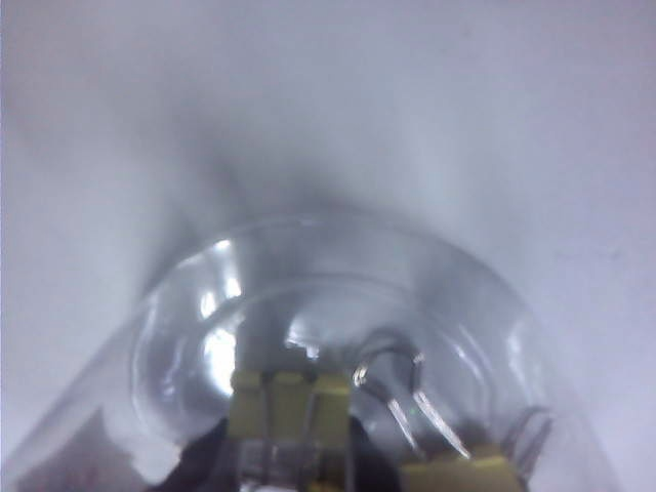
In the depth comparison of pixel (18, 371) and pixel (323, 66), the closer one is pixel (323, 66).
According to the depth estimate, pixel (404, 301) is 9 centimetres from the camera.
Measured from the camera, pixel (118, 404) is 10 centimetres away.
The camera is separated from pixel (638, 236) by 8 centimetres.
